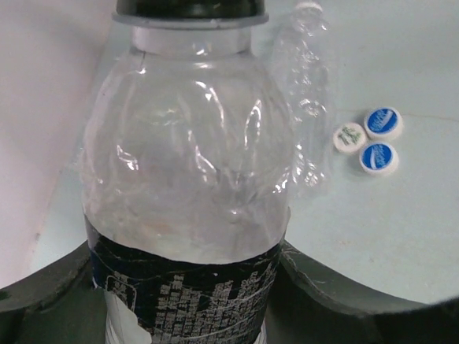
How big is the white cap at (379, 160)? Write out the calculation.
Actual size ≈ 2.9 cm
Edges: (379, 142), (379, 175)
Apparent size = 175 - 142 = 33 px
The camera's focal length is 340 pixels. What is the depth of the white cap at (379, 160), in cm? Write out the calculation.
Distance = focal length * actual size / apparent size = 340 * 2.9 / 33 = 29.9 cm
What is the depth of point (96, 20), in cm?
63.9
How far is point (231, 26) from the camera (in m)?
0.06
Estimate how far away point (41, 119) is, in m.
0.61
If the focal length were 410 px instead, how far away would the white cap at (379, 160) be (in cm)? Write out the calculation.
Distance = focal length * actual size / apparent size = 410 * 2.9 / 33 = 36.0 cm
